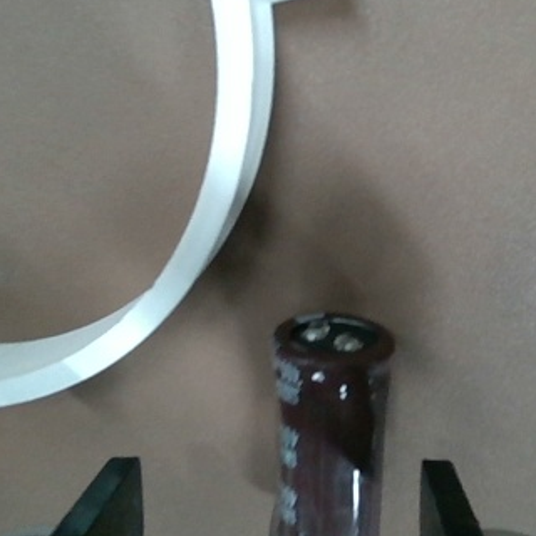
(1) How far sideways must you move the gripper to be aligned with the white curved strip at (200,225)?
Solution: left: 0.6 inches
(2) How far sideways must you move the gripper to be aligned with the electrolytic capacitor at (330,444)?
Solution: right: 0.5 inches
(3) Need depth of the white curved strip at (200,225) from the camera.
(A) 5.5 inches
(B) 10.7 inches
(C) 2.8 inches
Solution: A
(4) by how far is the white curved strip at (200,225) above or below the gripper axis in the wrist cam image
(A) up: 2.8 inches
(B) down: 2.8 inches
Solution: A
